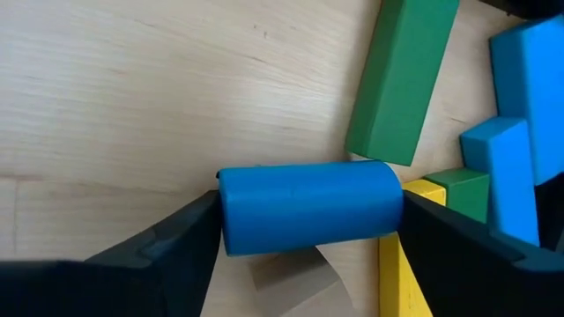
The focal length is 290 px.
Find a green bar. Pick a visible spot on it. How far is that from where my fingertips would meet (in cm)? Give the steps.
Where the fingertips would meet: pixel (308, 204), depth ≈ 10.9 cm
Green bar: pixel (414, 25), depth ≈ 10.0 cm
Forward = object depth − fingertip depth = 10.0 − 10.9 = -0.9 cm
Right of the fingertips ≈ 3.7 cm
Down from the fingertips ≈ -6.5 cm
Straight-line distance = √(forward² + right² + down²) = √((-0.9)² + 3.7² + (-6.5)²) = 7.5 cm
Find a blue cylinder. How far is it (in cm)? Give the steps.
Pixel: (298, 206)
Edge pixels: (224, 212), (402, 198)
Apparent span = √((402 − 224)² + (212 − 198)²) = 179 px
Real span ≈ 6.0 cm
Distance from the camera = focal length × real span ÷ apparent span = 290 × 6.0 ÷ 179 = 9.7 cm
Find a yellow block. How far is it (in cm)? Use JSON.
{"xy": [402, 299], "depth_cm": 12.4}
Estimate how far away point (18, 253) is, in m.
0.094
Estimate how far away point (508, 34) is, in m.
0.122
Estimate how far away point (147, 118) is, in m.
0.095
